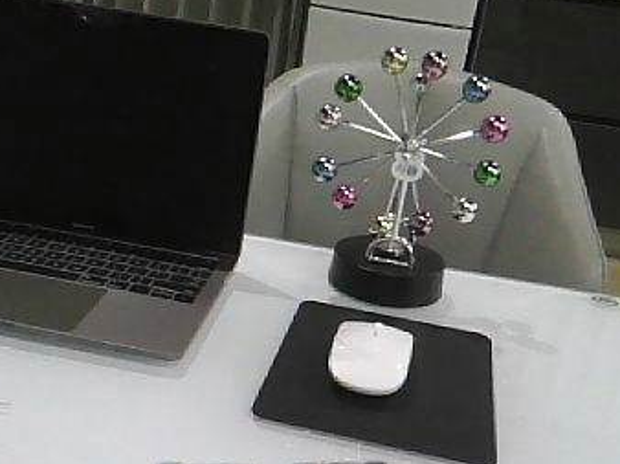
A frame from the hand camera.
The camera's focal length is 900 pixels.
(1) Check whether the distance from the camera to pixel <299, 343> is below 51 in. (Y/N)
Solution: Y.
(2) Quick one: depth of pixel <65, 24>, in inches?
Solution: 31.9
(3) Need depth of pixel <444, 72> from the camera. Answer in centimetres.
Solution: 76.1
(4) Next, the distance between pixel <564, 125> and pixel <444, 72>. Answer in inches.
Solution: 13.1
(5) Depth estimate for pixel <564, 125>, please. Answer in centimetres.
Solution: 104.5
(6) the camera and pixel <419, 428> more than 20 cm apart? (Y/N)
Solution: Y.
